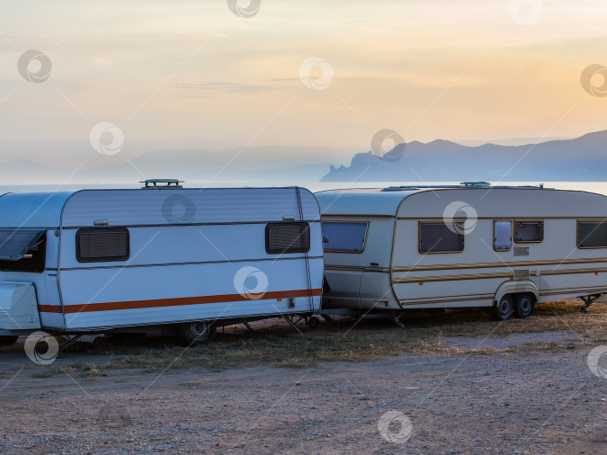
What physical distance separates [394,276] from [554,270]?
4273 mm

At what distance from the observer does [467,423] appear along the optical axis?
8.14m

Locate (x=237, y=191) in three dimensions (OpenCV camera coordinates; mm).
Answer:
(-1042, -578, 13561)

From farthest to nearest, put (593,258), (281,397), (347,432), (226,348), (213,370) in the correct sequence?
(593,258), (226,348), (213,370), (281,397), (347,432)

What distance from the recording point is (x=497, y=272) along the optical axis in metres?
16.4

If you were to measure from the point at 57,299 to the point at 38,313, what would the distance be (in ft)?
1.60

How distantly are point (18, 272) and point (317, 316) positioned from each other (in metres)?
6.65

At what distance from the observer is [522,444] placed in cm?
742

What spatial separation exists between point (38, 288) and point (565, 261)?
10605 mm

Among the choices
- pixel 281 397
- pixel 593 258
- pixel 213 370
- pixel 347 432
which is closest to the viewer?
pixel 347 432

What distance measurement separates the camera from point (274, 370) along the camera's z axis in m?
11.3

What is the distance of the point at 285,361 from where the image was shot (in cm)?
1179

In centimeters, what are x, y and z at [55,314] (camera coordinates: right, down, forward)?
(-349, 122, 1200)

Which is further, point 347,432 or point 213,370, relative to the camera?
point 213,370

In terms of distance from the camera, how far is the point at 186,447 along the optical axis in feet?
24.0

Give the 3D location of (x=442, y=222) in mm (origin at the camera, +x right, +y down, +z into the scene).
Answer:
(2547, -90, 15613)

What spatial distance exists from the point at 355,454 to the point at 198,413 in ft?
6.75

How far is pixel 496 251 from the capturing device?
53.7 ft

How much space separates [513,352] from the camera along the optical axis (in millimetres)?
12560

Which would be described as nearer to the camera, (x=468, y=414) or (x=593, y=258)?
(x=468, y=414)

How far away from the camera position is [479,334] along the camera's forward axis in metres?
14.7

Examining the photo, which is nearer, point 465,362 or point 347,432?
point 347,432

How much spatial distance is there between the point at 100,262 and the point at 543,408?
657 cm
